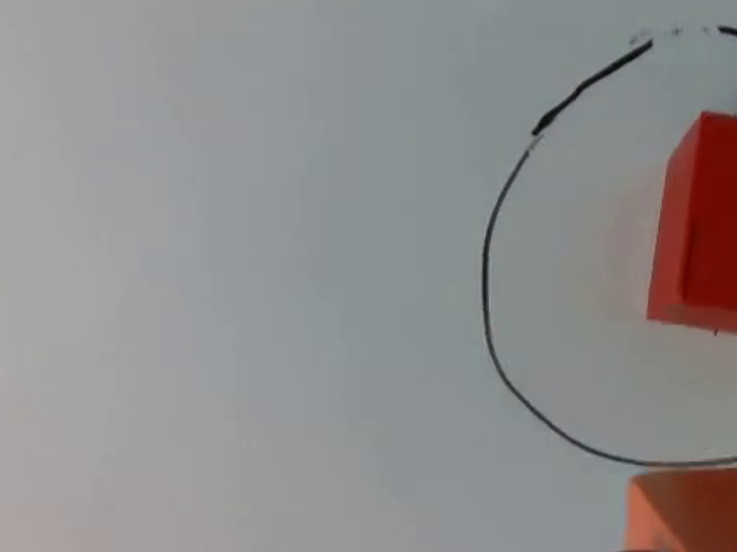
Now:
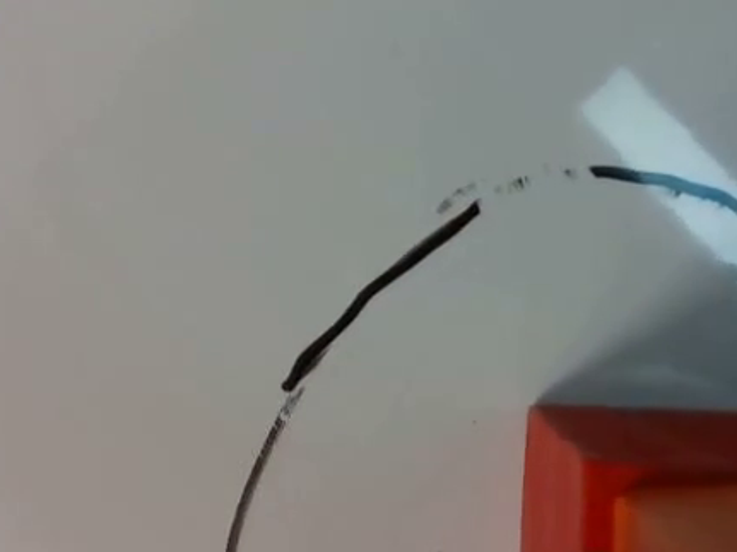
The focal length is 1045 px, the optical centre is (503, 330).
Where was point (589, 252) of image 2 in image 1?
[714, 74]
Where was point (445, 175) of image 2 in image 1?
[634, 24]
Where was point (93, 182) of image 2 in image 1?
[442, 13]
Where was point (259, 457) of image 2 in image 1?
[513, 171]
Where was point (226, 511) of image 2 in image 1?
[492, 200]
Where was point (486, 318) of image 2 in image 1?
[650, 106]
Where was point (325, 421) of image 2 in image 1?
[552, 155]
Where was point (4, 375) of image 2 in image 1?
[382, 112]
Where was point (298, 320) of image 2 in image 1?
[543, 97]
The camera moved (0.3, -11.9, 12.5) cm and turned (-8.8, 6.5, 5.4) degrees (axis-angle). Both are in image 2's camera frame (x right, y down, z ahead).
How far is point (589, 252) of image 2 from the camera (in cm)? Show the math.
In image 1: (714, 74)
Lens distortion: small
With the camera's turn undone = (714, 74) rotated by (8.8, -6.5, -5.4) degrees = (567, -113)
Disparity in y = -113 - 252 = -365 px
Pixels from centre = -113 - 330 = -443 px
Depth = (focal length * move down - pixels from centre * move ahead) / disparity = (1045 * (-11.9) - (-443) * 12.5) / (-365) = (-12435.5 - (-5537.5)) / (-365) = -6898 / (-365) = 18.9 cm
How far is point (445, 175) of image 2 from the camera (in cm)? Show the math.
In image 1: (634, 24)
Lens distortion: small
With the camera's turn undone = (634, 24) rotated by (8.8, -6.5, -5.4) degrees = (480, -163)
Disparity in y = -163 - 175 = -338 px
Pixels from centre = -163 - 330 = -493 px
Depth = (focal length * move down - pixels from centre * move ahead) / disparity = (1045 * (-11.9) - (-493) * 12.5) / (-338) = (-12435.5 - (-6162.5)) / (-338) = -6273 / (-338) = 18.6 cm
